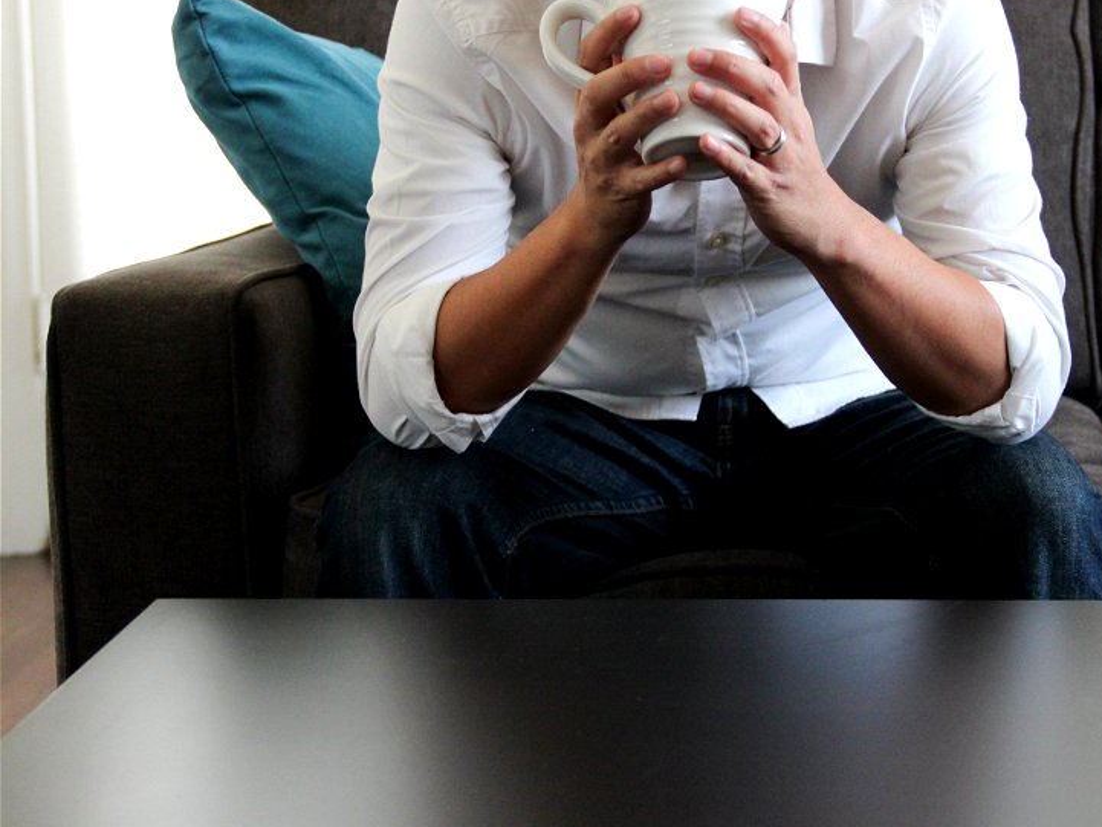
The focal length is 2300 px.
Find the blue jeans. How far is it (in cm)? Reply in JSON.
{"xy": [716, 494], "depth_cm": 169.6}
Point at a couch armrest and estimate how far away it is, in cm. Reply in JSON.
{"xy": [185, 428], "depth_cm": 169.9}
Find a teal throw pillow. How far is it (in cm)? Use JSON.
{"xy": [286, 124], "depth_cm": 182.8}
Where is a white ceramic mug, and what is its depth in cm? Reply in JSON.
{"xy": [677, 28], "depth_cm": 128.0}
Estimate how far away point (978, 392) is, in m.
1.571
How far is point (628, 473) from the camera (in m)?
1.668
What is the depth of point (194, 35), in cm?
180.6
